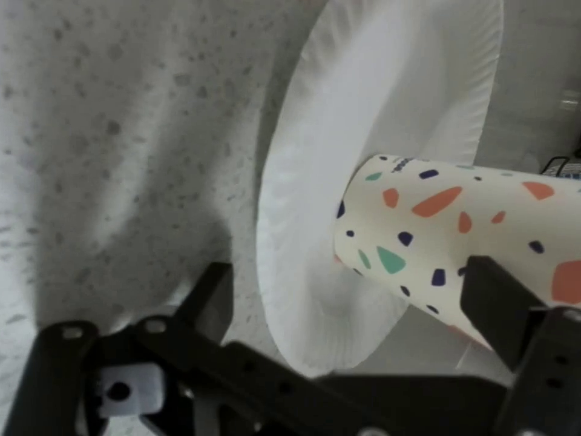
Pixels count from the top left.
Measured from the camera, the cup @ (498, 227) is 6 inches away.
Measured from the camera, the surface at (341, 214) is 8 inches away.
Measured from the camera, the surface at (323, 254) is 8 inches away.
Measured from the camera, the surface at (396, 115) is 9 inches away.
Measured from the camera, the surface at (210, 326) is 5 inches away.
